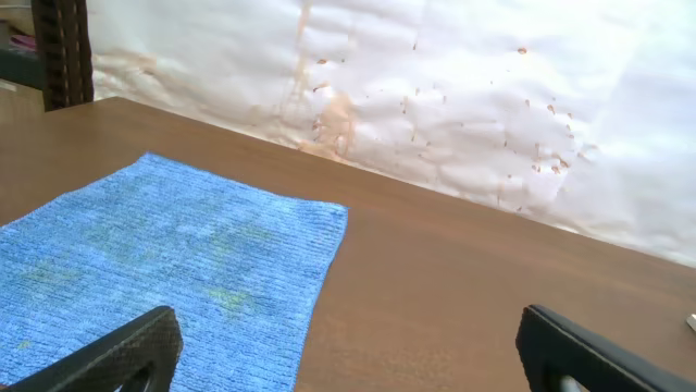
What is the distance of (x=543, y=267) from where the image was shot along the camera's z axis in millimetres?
482

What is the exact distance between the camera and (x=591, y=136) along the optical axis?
0.540 metres

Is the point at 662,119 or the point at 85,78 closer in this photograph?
the point at 662,119

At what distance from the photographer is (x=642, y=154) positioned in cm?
53.6

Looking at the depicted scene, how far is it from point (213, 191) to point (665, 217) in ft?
2.295

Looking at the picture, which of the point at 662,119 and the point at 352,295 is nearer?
the point at 352,295

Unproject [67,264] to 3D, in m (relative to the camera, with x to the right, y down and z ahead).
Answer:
(-0.236, 0.058, 0.302)

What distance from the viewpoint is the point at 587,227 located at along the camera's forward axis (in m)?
0.596

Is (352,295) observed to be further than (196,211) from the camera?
No

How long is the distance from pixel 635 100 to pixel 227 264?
60.2 centimetres

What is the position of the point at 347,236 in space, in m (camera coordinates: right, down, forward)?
(0.008, 0.049, 0.439)

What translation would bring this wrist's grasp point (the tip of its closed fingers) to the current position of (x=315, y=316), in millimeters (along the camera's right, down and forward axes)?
(-23, 72, 224)

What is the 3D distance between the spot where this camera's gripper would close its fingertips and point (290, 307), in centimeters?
23.6

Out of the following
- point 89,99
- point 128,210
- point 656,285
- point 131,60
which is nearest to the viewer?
point 128,210

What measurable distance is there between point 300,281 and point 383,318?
88mm

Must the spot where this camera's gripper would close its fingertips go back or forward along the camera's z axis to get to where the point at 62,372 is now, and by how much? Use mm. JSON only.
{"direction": "back", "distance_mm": 31}

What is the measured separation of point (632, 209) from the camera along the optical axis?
0.571 meters

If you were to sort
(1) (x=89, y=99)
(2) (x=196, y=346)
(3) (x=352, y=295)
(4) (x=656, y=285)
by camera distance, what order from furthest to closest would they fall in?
(1) (x=89, y=99), (4) (x=656, y=285), (3) (x=352, y=295), (2) (x=196, y=346)

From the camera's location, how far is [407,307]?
35.6cm

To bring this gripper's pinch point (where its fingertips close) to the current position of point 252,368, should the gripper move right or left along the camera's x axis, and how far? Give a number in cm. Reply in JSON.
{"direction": "left", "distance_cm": 6.6}

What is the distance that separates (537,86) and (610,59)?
0.318ft

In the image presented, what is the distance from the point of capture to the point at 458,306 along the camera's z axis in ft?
1.230

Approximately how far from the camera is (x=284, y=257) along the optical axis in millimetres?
376

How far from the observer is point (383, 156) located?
0.613 meters

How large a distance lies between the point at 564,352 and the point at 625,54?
23.39 inches

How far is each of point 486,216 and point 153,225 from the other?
1.587ft

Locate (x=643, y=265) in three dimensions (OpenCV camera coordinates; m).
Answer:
(0.478, 0.107, 0.552)
